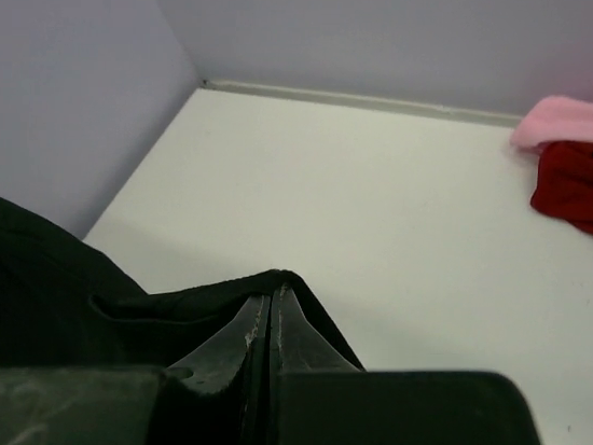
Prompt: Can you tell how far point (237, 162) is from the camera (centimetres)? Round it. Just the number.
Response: 88

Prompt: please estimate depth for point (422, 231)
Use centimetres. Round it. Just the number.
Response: 68

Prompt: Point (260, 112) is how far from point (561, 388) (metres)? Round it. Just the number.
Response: 0.74

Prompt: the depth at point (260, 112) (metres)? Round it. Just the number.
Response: 0.95

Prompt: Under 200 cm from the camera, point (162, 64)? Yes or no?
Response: Yes.

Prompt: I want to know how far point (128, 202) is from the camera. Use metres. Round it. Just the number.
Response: 0.91

